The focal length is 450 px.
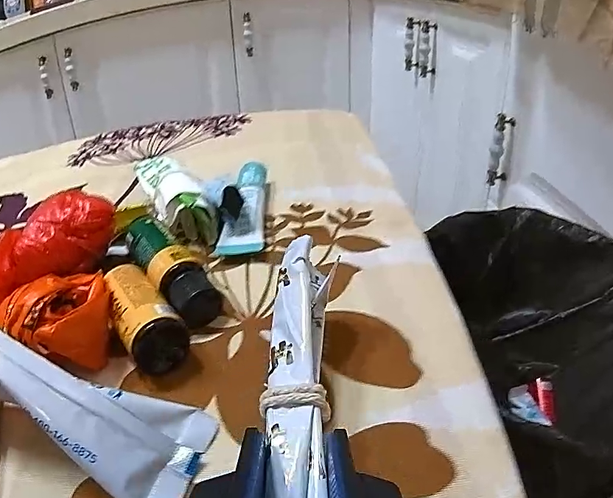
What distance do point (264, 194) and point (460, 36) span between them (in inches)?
24.66

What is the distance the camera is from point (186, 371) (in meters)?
0.16

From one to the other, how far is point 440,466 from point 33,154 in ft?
1.55

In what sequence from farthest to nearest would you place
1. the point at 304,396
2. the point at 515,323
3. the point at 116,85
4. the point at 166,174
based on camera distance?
the point at 116,85 → the point at 515,323 → the point at 166,174 → the point at 304,396

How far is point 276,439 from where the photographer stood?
11.4 centimetres

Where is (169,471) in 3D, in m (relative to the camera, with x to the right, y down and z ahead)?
(-0.043, 0.068, 0.124)

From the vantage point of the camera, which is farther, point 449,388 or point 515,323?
point 515,323

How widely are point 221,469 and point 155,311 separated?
2.45 inches

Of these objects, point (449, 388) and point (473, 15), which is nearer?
point (449, 388)

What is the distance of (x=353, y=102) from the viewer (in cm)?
119.7

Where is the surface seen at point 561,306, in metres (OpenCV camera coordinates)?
(0.249, 0.046, 0.393)

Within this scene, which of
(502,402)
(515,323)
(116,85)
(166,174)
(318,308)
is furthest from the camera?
(116,85)

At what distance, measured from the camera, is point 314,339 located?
5.51 inches

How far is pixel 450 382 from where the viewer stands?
154 mm

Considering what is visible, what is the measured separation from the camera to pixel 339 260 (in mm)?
217

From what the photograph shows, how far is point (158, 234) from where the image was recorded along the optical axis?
0.674ft

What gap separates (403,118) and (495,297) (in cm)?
68.4

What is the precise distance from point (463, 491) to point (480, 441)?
20mm

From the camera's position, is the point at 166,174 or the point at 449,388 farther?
the point at 166,174

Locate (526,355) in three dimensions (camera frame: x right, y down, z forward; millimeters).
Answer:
(211, 94, 390)

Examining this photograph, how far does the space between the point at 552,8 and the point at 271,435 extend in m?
0.52

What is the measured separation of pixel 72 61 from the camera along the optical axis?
95.8 centimetres

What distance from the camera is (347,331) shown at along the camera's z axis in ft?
0.59
